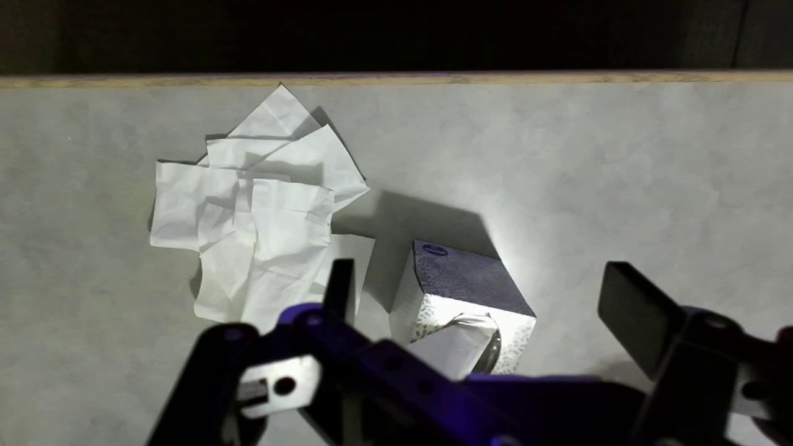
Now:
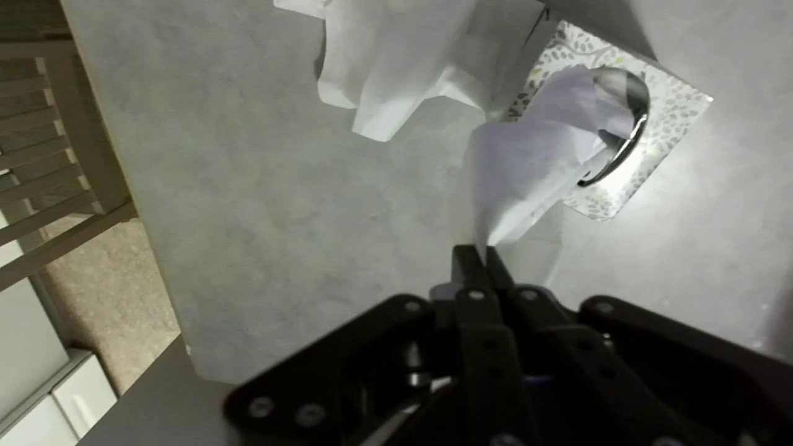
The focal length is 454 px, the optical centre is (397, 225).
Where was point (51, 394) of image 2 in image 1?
out of view
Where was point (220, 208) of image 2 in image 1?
[86, 401]
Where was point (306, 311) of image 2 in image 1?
out of view
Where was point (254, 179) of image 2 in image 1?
[125, 374]
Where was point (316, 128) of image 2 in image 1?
[189, 330]
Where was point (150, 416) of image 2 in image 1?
out of view
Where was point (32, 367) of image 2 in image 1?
out of view
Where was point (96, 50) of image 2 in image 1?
out of view
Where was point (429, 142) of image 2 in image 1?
hidden
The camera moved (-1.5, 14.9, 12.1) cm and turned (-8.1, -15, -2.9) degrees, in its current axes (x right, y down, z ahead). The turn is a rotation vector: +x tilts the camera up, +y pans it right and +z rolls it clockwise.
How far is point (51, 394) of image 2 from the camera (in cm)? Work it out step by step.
Match in image 1: out of view, so can't triangulate
Depth ≈ 215.1 cm
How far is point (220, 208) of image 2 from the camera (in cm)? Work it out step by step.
Match in image 1: (86, 401)
Lens distortion: small
Corrected for the turn = (86, 401) rotated by (8.1, 15, 2.9) degrees = (240, 303)
Disparity in y = 303 − 208 = 95 px
Pixels from centre = 303 − 225 = 78 px
Depth = (focal length × move down − pixels from centre × move ahead) / disparity = (454 × 14.9 − 78 × 12.1) / 95 = (6764.6 − 943.8) / 95 = 5820.8 / 95 = 61.3 cm
